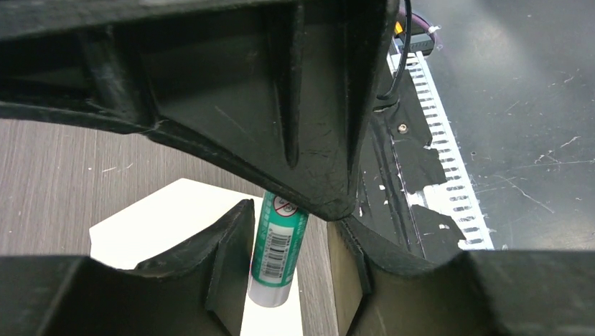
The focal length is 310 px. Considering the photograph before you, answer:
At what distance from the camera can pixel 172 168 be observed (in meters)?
0.359

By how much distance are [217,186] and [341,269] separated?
0.247 metres

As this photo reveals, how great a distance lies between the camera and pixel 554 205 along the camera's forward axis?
30.8 cm

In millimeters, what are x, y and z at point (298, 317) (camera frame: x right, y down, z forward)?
(1, 141, 291)

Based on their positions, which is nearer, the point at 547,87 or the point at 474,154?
the point at 474,154

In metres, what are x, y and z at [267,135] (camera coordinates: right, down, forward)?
(-0.008, -0.009, 0.082)

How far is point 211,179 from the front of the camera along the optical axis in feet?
1.149

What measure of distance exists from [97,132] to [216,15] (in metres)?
0.397

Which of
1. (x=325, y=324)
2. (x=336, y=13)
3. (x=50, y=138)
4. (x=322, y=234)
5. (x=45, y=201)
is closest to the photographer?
(x=336, y=13)

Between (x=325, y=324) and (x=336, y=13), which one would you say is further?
(x=325, y=324)

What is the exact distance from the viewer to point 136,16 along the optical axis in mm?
49

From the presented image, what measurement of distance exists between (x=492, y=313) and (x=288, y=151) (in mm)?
63

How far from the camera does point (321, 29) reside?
76 millimetres

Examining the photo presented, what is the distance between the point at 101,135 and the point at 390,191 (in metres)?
0.353

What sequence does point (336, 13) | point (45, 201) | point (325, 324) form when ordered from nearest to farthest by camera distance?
point (336, 13)
point (325, 324)
point (45, 201)

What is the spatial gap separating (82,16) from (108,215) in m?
0.357

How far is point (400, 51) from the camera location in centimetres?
38.0

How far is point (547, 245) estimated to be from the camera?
29.5 cm

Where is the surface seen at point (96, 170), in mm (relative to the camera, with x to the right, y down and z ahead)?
(-240, 3, 365)

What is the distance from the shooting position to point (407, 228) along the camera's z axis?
0.312 m

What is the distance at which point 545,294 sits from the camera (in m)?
0.032

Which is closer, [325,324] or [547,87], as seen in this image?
[325,324]

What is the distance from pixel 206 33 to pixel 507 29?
45.4cm
